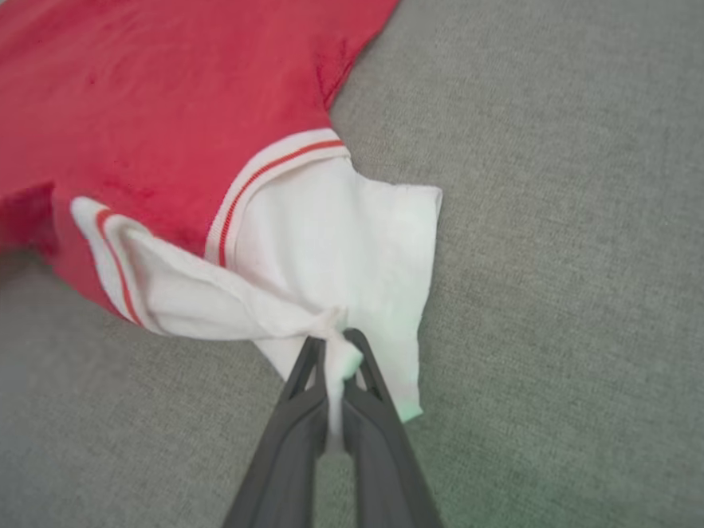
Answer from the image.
When the point at (x=560, y=289) and the point at (x=240, y=168) are compared by camera distance, the farther is the point at (x=240, y=168).
Between the point at (x=235, y=36) and the white sleeve seen at (x=333, y=246), the more distant from the lens is the point at (x=235, y=36).
From where the picture was taken, the point at (x=459, y=477) is about 12.1 cm away.
Relative to the camera, the point at (x=647, y=298) sits at a depth of 13.4 cm.
The point at (x=186, y=509) is at a depth of 13.1 cm.
